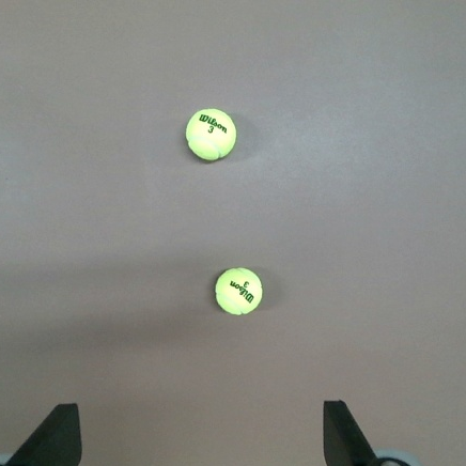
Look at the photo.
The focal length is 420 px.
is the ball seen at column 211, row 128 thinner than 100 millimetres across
yes
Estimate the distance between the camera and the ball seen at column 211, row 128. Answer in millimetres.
approx. 547 millimetres
